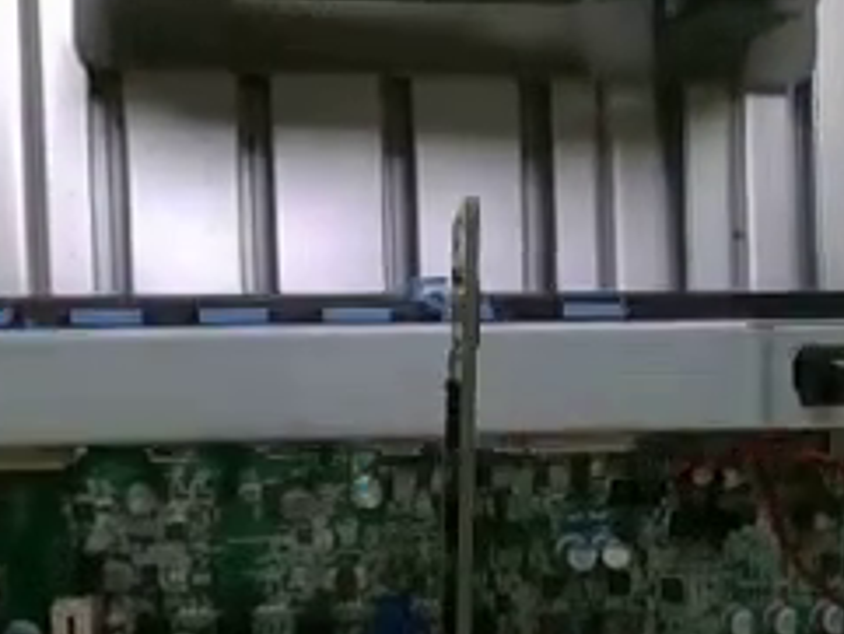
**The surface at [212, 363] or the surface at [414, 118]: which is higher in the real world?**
surface at [212, 363]

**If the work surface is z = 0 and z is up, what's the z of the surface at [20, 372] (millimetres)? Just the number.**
167

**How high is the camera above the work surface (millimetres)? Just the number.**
372

